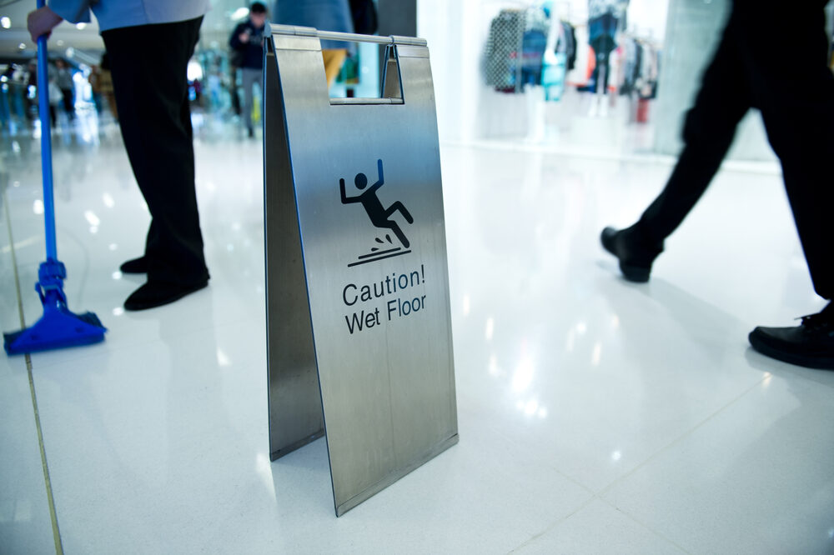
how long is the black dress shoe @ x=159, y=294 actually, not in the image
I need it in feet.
around 0.8 feet
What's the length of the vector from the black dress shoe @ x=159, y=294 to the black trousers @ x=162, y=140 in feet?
around 1.4 feet
